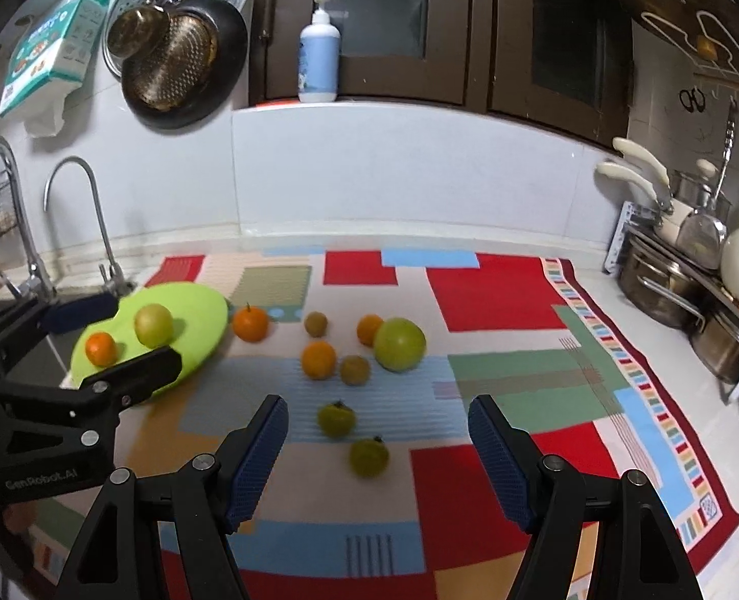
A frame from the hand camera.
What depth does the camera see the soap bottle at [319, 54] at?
350 millimetres

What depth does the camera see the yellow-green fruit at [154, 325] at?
283 millimetres

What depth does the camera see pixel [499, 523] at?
167 millimetres

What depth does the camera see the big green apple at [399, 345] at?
280 millimetres

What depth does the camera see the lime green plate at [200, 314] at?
349 millimetres

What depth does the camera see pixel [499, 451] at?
80 millimetres

